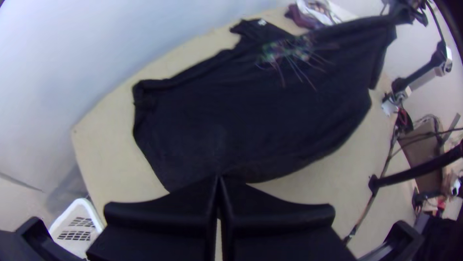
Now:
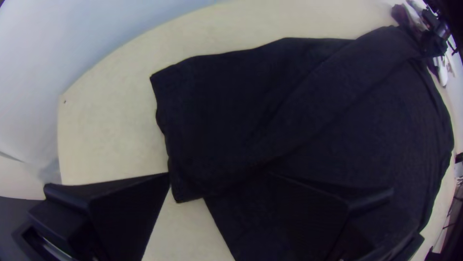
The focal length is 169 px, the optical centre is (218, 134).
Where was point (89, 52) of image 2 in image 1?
[86, 102]
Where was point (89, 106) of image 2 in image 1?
[93, 129]
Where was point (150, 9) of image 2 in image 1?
[114, 76]
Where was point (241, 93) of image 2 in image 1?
[155, 109]
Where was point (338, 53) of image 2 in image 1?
[200, 76]
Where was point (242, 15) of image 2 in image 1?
[158, 71]
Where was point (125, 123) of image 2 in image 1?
[114, 132]
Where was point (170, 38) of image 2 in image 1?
[127, 91]
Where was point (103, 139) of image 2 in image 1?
[104, 141]
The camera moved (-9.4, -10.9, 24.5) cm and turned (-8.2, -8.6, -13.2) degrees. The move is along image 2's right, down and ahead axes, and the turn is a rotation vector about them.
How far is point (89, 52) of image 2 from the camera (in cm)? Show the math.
In image 1: (86, 102)
Lens distortion: too large to triangulate
Depth by eye: about 20.8 cm
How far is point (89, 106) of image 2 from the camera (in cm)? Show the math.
In image 1: (93, 129)
Lens distortion: too large to triangulate
Depth by eye: about 19.5 cm
